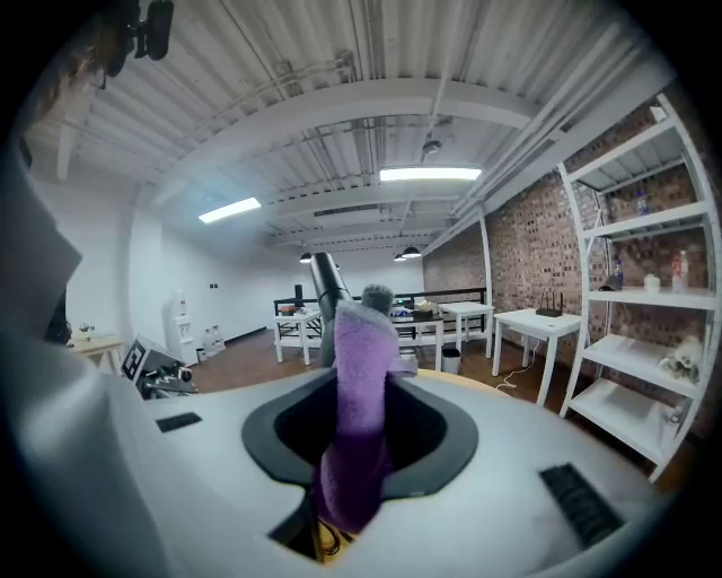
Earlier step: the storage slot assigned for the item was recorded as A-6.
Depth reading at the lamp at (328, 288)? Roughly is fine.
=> Depth: 0.2 m.
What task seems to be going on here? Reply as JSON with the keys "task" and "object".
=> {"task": "handling a soft item with a gripper", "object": "fuzzy purple item"}
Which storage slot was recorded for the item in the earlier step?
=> The recorded storage slot was A-6.
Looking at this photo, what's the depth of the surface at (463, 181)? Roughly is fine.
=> That's 2.5 m.
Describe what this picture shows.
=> A fisheye view of a white-walled room with a brick wall on one side, white tables and a shelving unit, with a fuzzy purple item in front of the camera.
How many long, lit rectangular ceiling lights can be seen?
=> Two lights
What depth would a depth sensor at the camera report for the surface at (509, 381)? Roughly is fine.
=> Around 1.4 m.
